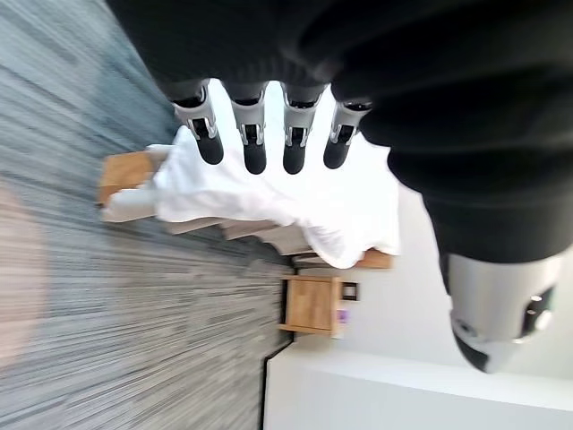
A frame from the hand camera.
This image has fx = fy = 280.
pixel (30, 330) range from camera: 567 mm
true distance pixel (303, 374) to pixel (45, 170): 1436 mm
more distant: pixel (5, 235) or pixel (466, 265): pixel (5, 235)
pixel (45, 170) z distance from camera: 599 mm
